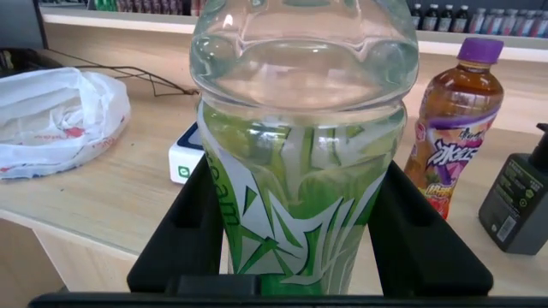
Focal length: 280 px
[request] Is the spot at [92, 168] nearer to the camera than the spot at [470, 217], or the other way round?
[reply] the spot at [470, 217]
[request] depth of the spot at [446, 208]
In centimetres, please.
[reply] approx. 32.3 centimeters
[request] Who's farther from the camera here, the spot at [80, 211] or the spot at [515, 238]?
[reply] the spot at [80, 211]
